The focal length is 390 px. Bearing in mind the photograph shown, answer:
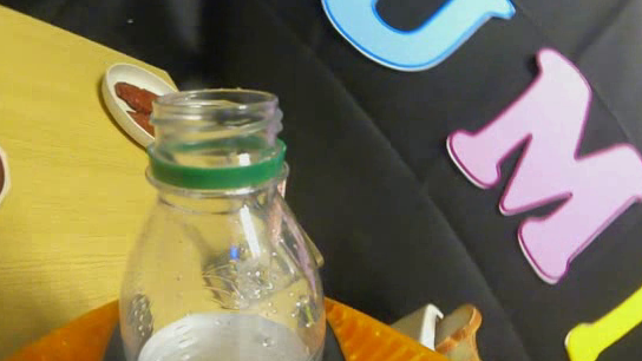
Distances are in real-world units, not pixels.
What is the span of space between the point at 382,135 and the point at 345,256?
244 mm

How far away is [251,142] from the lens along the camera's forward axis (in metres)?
0.090

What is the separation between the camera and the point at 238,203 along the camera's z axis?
0.093 meters

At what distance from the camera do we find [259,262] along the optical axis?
0.319 feet

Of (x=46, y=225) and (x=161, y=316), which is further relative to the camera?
(x=46, y=225)

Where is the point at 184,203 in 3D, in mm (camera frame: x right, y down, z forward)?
(-33, 7, 91)

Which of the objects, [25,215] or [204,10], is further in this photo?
[204,10]

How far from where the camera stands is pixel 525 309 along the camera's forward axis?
1.932 ft

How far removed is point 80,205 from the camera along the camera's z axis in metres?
0.349

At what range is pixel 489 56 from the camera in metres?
0.588

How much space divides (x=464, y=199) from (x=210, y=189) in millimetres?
588

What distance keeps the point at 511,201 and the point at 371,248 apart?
0.256 m

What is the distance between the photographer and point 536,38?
1.864ft

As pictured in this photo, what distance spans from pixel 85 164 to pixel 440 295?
1.953 feet

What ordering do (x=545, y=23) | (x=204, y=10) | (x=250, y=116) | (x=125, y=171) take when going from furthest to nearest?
(x=204, y=10)
(x=545, y=23)
(x=125, y=171)
(x=250, y=116)

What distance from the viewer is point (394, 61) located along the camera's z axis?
62.2 centimetres

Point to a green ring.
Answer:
(217, 165)

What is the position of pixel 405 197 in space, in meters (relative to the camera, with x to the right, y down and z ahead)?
(0.141, 0.034, 0.634)
